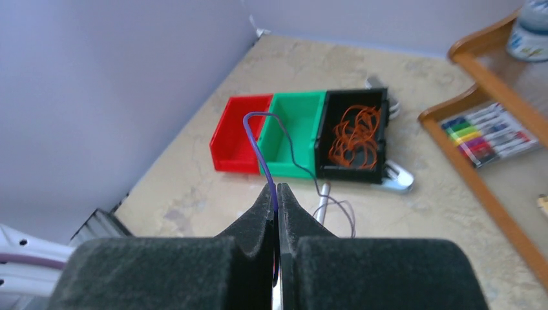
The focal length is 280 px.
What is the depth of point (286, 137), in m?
0.649
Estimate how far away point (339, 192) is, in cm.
54.3
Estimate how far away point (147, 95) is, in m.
0.753
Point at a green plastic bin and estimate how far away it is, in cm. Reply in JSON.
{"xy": [297, 106], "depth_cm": 63.4}
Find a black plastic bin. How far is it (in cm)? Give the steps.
Location: (341, 99)
Endpoints: (348, 180), (354, 89)
Size in the image = sqrt((354 - 348)^2 + (180 - 89)^2) = 91 px
Physical size: about 18.3 cm
Distance from the camera = focal length * physical size / size in the image = 280 * 18.3 / 91 = 56.3 cm
